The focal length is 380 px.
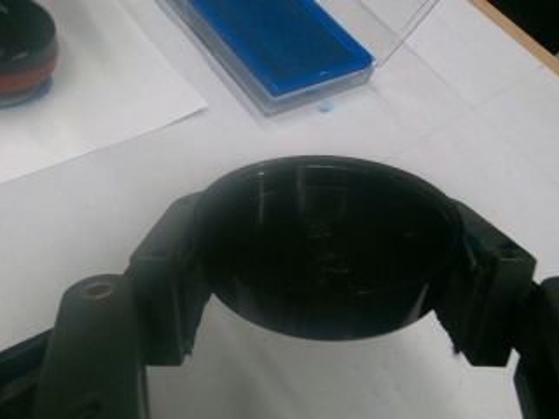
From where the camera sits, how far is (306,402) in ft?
0.439

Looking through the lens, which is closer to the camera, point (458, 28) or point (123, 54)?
point (123, 54)

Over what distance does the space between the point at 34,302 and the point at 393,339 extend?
13.4cm

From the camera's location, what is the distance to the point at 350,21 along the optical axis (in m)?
0.287

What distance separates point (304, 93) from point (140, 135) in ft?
0.297

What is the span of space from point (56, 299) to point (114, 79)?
0.111 m

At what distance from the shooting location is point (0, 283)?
12.5 cm

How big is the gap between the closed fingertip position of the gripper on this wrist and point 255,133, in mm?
97

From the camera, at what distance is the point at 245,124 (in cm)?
19.7

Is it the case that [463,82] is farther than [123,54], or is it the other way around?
[463,82]

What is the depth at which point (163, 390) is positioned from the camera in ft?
0.403

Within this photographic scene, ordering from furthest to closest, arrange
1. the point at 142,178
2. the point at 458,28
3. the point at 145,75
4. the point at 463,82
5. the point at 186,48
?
the point at 458,28 → the point at 463,82 → the point at 186,48 → the point at 145,75 → the point at 142,178

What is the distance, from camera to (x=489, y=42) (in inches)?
13.58

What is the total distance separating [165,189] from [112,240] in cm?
3.1

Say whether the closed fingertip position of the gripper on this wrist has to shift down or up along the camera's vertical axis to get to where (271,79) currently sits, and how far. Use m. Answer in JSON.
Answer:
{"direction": "up", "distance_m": 0.074}

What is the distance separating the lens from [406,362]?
15.3 cm

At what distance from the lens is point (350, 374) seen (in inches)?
5.66

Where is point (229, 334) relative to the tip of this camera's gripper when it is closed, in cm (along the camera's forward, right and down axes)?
(2.6, -2.8, 3.9)

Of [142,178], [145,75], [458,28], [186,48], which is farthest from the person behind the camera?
[458,28]

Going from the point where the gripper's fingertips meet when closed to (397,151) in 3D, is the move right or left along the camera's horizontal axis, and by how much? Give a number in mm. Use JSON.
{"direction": "right", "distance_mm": 59}

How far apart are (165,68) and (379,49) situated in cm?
16.1

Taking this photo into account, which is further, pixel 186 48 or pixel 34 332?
pixel 186 48

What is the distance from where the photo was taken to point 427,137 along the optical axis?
23.8 centimetres

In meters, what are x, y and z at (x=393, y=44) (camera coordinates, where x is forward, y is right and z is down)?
(0.235, 0.071, -0.103)

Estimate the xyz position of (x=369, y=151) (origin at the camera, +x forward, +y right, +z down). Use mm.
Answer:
(215, 51, -33)

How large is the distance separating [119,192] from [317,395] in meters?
0.110

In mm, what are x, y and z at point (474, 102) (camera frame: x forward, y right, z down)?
(280, 145, -80)
